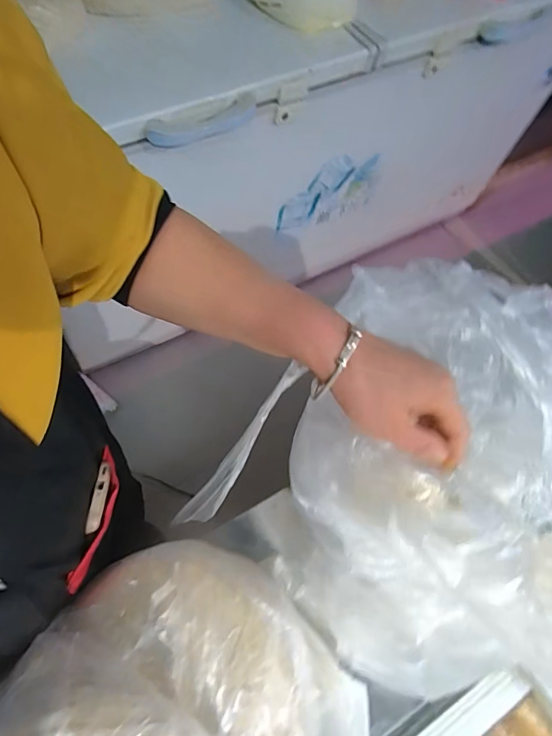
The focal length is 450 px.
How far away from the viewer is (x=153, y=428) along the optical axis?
3.935 feet

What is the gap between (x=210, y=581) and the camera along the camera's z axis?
0.377 m

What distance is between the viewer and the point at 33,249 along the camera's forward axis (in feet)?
0.558

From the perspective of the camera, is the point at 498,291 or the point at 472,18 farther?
the point at 472,18

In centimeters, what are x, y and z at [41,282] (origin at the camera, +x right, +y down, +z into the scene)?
(-10.2, -3.7, 18.0)

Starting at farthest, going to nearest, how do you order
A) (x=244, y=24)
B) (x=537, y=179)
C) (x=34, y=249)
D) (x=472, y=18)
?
(x=537, y=179)
(x=472, y=18)
(x=244, y=24)
(x=34, y=249)

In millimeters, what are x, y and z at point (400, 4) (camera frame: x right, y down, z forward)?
(208, -642, 802)

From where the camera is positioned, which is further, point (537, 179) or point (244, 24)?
point (537, 179)

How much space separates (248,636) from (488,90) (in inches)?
46.07

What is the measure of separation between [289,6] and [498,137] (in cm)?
76.2

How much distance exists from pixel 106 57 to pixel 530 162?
4.896 feet

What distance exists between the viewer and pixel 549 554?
405 mm

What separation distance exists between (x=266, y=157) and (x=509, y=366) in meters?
0.715

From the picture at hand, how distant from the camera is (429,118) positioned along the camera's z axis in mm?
1020

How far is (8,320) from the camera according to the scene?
174mm

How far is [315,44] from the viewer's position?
777 mm

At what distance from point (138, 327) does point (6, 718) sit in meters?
1.002

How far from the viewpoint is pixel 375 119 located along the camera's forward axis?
94.4 cm

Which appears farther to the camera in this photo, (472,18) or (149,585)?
(472,18)

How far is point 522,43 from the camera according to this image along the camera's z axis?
0.982 meters

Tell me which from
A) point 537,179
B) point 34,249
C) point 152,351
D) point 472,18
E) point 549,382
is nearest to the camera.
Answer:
point 34,249

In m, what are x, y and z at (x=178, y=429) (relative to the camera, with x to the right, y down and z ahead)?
(-0.281, 0.164, 1.209)

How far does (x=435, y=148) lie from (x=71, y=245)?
43.32 inches
